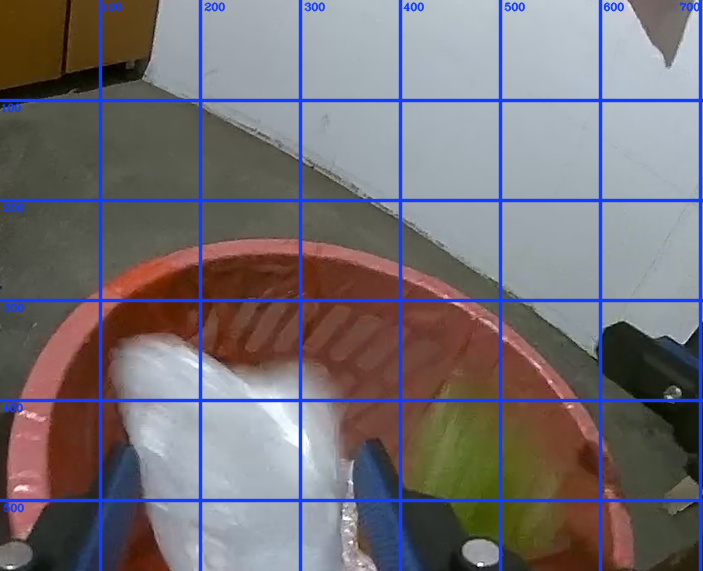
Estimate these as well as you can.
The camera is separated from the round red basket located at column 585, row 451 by 248 mm.
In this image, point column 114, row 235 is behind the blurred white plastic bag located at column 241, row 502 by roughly 908 mm.
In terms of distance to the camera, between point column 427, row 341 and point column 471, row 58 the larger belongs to point column 471, row 58.
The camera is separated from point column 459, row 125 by 1262 mm.
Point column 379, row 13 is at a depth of 1240 mm.
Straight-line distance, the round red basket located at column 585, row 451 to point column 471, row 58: 1128 mm.
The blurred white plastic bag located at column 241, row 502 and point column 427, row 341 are 207 mm apart.
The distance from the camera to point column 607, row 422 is 1108 mm.
